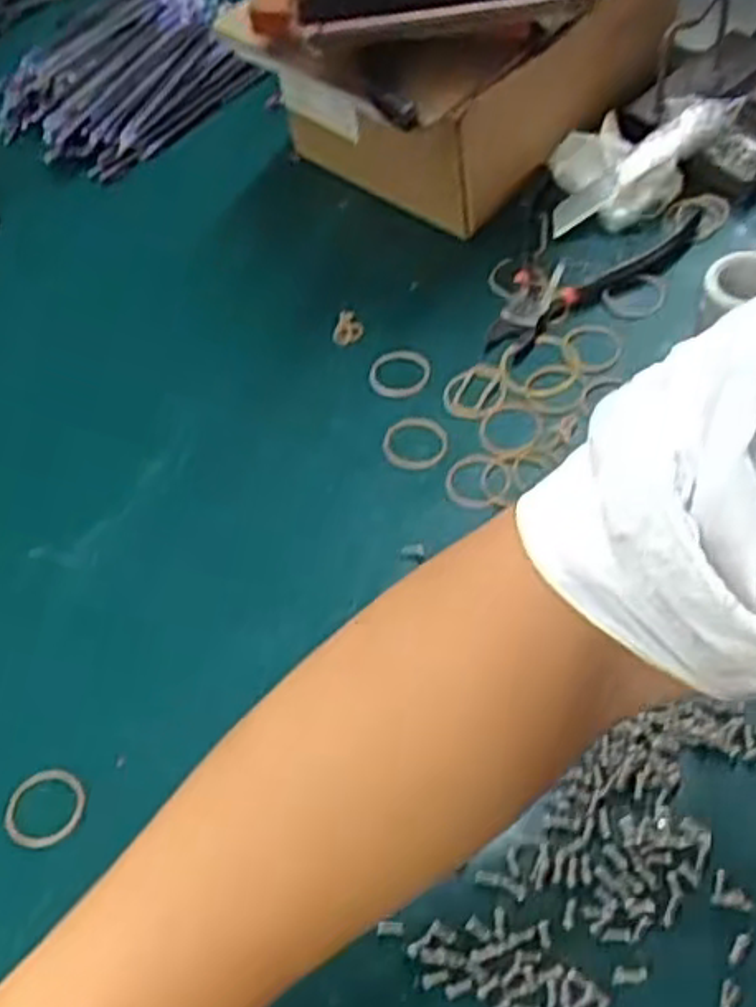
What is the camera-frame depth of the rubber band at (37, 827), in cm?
43.8
